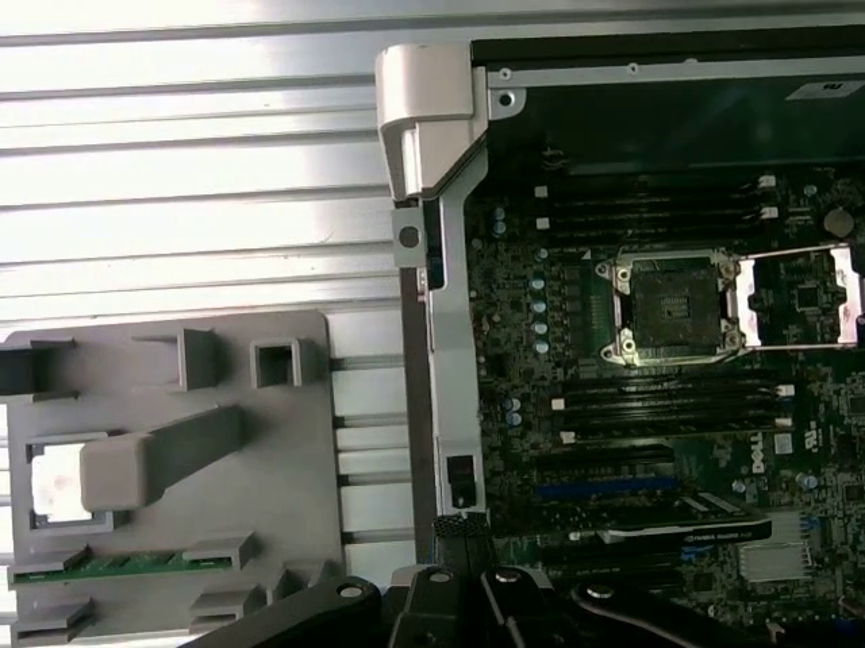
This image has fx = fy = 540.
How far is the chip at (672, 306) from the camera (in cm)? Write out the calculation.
True size ≈ 5.7 cm
Opposite edges: (633, 308), (720, 305)
Size in the image = √((720 - 633)² + (308 - 305)²) = 87 px
Distance from the camera = focal length · true size / size in the image = 540 · 5.7 / 87 = 35.4 cm
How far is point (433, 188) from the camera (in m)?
0.210
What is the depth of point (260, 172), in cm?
37.2
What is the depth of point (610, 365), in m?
0.352
